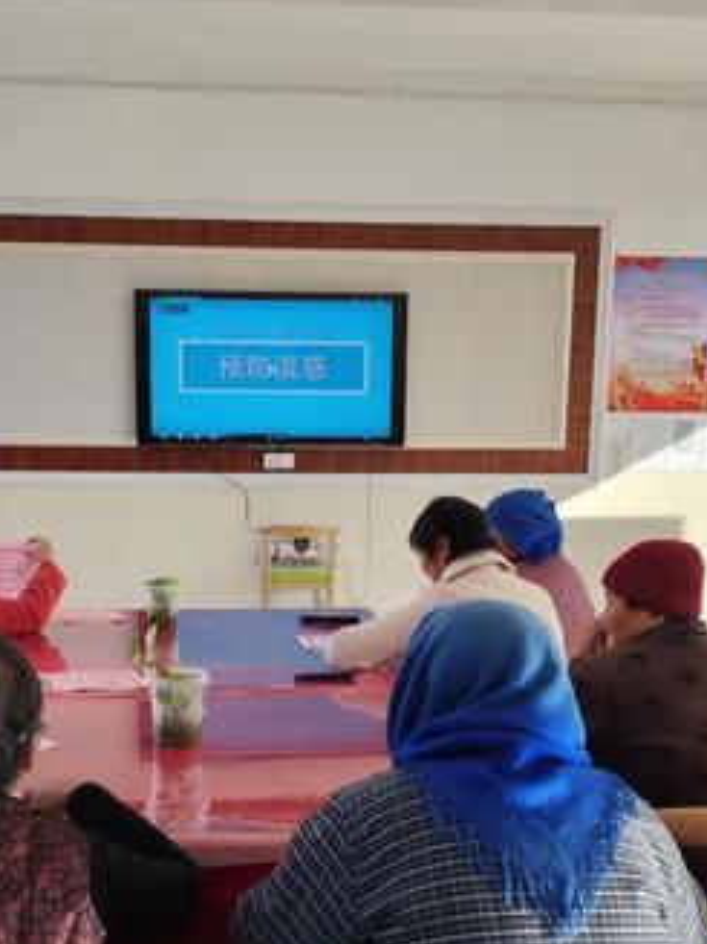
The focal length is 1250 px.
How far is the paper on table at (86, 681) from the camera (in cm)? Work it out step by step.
Edge pixels: (42, 683), (146, 682)
True size ≈ 22.8 cm
Size in the image = √((146 − 42)² + (683 − 682)²) = 104 px
Depth = focal length × true size ÷ size in the image = 1250 × 22.8 ÷ 104 = 274.0 cm
